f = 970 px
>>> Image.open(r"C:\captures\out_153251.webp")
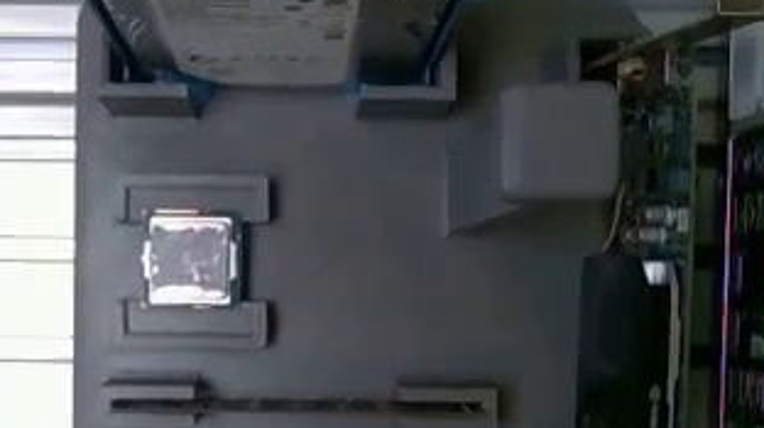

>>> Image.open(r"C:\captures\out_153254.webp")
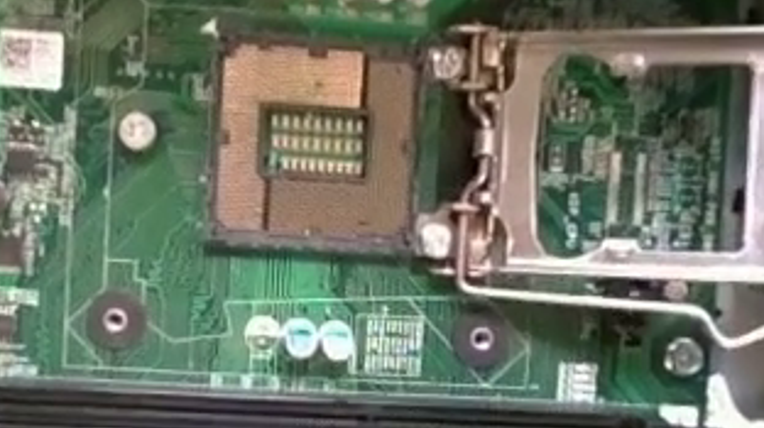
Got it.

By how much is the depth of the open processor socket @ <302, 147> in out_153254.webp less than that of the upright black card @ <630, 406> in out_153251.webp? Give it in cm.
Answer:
11.1
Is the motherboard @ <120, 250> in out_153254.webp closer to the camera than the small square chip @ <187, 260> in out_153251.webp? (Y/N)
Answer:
Y.
